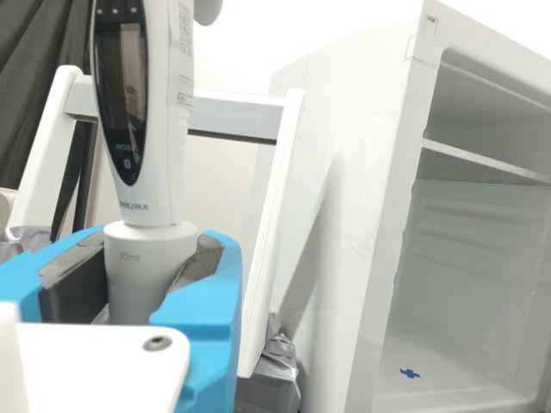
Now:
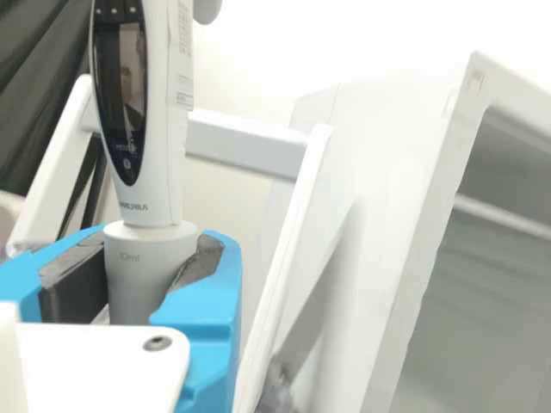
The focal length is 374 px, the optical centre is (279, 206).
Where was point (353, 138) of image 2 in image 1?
[327, 101]
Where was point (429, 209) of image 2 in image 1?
[400, 150]
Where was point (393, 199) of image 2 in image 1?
[368, 148]
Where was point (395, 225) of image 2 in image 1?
[372, 171]
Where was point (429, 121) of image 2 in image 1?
[392, 70]
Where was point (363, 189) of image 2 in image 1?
[341, 146]
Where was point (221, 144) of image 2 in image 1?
[201, 116]
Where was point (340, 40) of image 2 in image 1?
[309, 25]
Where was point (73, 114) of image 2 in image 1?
[55, 104]
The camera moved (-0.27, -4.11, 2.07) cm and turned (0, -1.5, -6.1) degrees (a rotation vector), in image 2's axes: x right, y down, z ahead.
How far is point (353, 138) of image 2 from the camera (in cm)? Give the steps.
Match in image 1: (327, 101)
Lens distortion: small
Corrected for the turn = (327, 101) rotated by (0, 1.5, 6.1) degrees = (348, 107)
Disparity in y = 107 - 138 = -31 px
Pixels from centre = 107 - 206 = -99 px
Depth = (focal length * move down - pixels from centre * move ahead) / disparity = (374 * (-4.11) - (-99) * 2.07) / (-31) = (-1537.14 - (-204.93)) / (-31) = -1332.21 / (-31) = 43.0 cm
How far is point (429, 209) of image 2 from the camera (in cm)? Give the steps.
Match in image 1: (400, 150)
Lens distortion: small
Corrected for the turn = (400, 150) rotated by (0, 1.5, 6.1) degrees = (416, 163)
Disparity in y = 163 - 209 = -46 px
Pixels from centre = 163 - 206 = -43 px
Depth = (focal length * move down - pixels from centre * move ahead) / disparity = (374 * (-4.11) - (-43) * 2.07) / (-46) = (-1537.14 - (-89.01)) / (-46) = -1448.13 / (-46) = 31.5 cm
